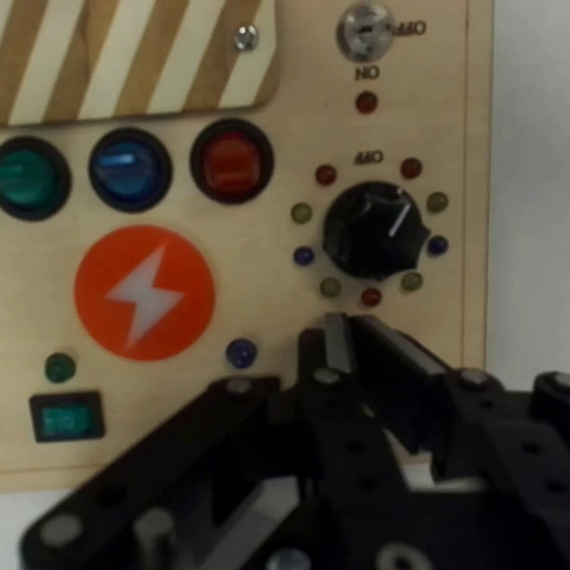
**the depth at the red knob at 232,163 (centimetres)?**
Roughly 15.4 cm from the viewpoint.

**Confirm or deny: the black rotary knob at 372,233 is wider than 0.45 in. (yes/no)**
Yes

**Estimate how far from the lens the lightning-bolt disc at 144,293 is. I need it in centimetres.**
About 16.6 cm from the camera.

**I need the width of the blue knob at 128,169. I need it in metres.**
It's about 0.022 m across.

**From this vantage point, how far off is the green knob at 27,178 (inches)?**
About 6.1 in.

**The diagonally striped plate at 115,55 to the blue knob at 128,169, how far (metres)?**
roughly 0.029 m

